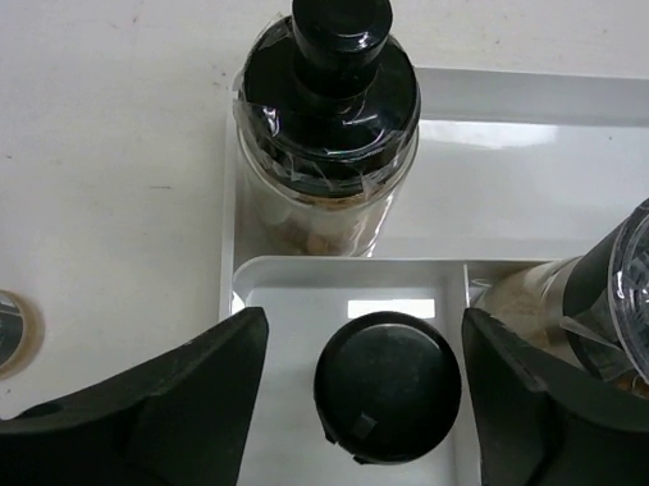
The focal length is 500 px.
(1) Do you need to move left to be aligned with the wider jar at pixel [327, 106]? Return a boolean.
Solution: True
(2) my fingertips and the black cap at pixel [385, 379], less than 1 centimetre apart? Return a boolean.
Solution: False
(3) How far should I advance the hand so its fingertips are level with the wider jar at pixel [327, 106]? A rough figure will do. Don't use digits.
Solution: Four centimetres
